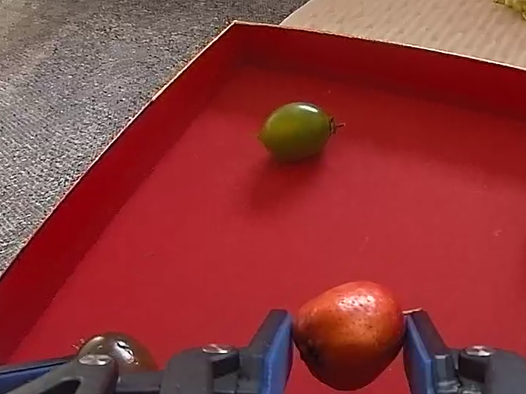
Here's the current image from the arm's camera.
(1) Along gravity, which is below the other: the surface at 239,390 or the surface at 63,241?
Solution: The one that's lower is the surface at 63,241.
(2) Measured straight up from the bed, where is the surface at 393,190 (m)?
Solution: The surface at 393,190 is 0.000 m above the bed.
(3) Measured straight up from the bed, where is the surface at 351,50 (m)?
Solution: The surface at 351,50 is 0.023 m above the bed.
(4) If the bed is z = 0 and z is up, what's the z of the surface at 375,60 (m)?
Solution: The surface at 375,60 is 0.019 m above the bed.
